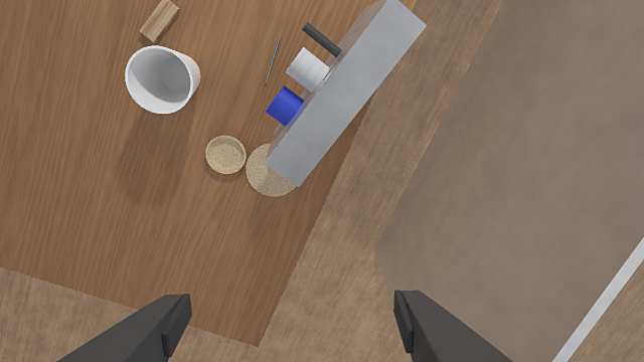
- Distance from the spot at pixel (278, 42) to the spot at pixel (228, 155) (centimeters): 18.2 centimeters
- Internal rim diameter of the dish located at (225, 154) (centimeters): 5.5 centimeters
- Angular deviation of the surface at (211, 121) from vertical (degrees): 90 degrees
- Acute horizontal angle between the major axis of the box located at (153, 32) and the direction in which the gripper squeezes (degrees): 47 degrees
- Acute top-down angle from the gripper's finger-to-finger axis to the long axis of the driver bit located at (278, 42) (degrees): 70 degrees
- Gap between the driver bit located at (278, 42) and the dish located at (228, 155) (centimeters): 9.3 centimeters
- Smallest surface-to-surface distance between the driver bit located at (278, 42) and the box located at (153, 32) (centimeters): 13.7 centimeters
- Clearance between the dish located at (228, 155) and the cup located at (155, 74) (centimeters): 7.0 centimeters
